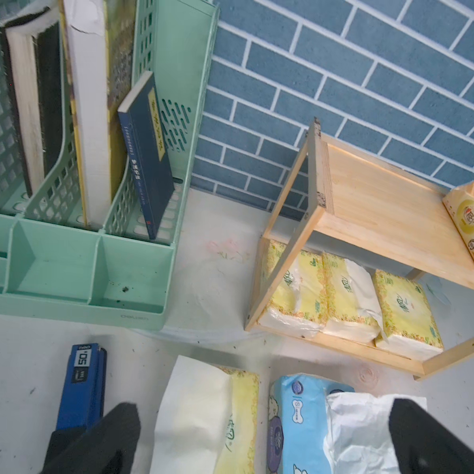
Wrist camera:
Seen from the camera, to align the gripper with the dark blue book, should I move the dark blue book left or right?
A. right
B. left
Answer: A
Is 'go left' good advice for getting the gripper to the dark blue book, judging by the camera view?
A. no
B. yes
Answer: B
